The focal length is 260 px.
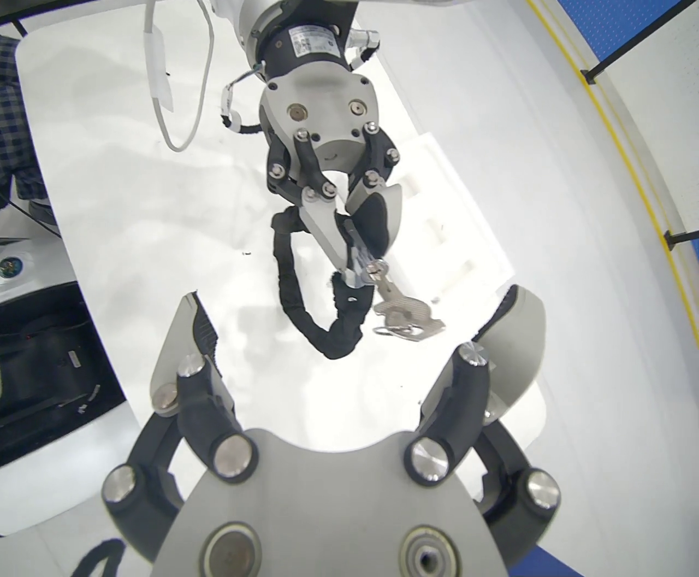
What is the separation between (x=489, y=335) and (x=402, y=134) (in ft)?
1.69

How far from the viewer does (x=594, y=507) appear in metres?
1.22

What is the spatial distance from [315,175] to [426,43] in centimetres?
182.4

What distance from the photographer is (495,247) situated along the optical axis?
1.556 ft

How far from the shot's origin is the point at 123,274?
13.27 inches

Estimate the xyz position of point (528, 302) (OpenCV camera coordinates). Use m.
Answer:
(0.063, 0.008, 0.086)

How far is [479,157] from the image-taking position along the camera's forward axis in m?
1.36

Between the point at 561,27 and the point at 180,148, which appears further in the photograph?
the point at 561,27

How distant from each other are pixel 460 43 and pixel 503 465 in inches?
84.28

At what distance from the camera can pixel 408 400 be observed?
0.42 meters

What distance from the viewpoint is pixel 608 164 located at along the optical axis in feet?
5.73

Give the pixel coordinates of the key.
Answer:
[408, 317]

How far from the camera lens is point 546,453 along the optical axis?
118.9cm

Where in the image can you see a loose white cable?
[159, 120]

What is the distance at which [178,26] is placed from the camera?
405 millimetres

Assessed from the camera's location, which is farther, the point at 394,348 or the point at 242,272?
the point at 394,348

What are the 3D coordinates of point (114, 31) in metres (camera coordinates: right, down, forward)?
(-0.371, -0.400, 0.372)

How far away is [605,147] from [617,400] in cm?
176.6

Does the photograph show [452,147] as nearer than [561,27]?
Yes
